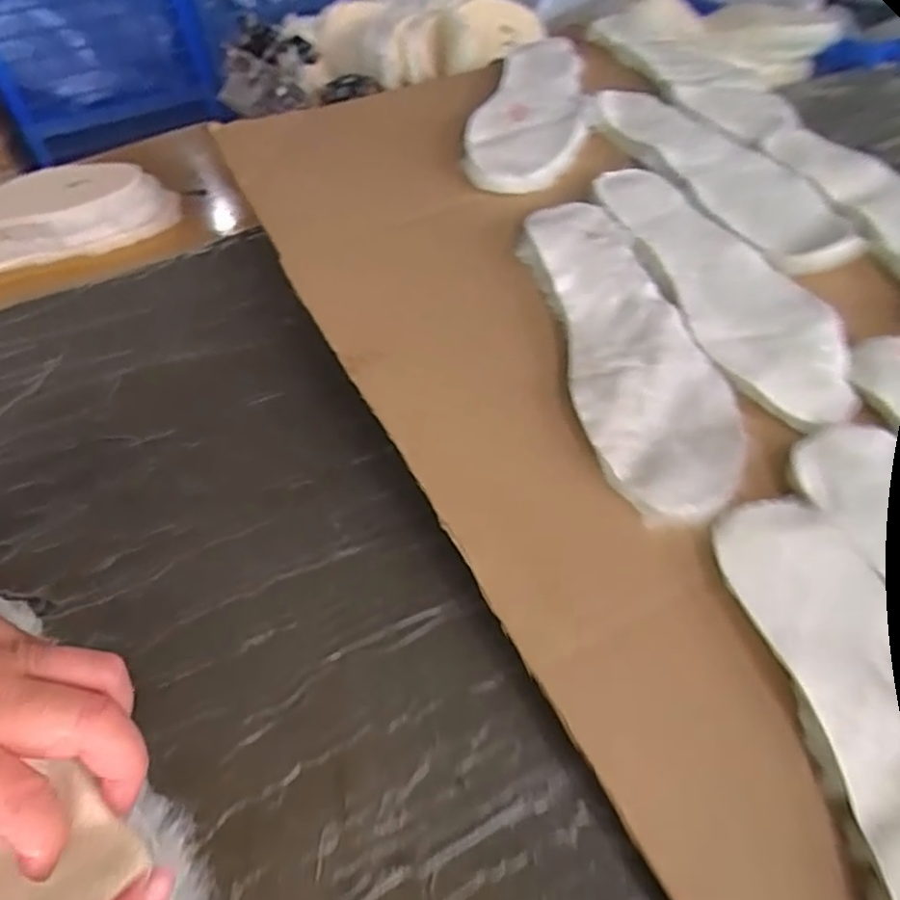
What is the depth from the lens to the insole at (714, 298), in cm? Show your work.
Opposite edges: (595, 198), (858, 400)
Actual span across the line of sight ≈ 23.6 cm
Apparent span = √((858 − 595)² + (400 − 198)²) = 332 px
Focal length ≈ 630 px
Depth = focal length × actual span / apparent span = 630 × 23.6 / 332 = 44.8 cm
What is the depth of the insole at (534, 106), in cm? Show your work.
Opposite edges: (569, 40), (478, 188)
Actual span across the line of sight ≈ 16.7 cm
Apparent span = √((569 − 478)² + (188 − 40)²) = 174 px
Depth = focal length × actual span / apparent span = 630 × 16.7 / 174 = 60.5 cm
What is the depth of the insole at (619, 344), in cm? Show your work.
Opposite edges: (562, 206), (709, 519)
Actual span across the line of sight ≈ 22.7 cm
Apparent span = √((709 − 562)² + (519 − 206)²) = 346 px
Depth = focal length × actual span / apparent span = 630 × 22.7 / 346 = 41.3 cm
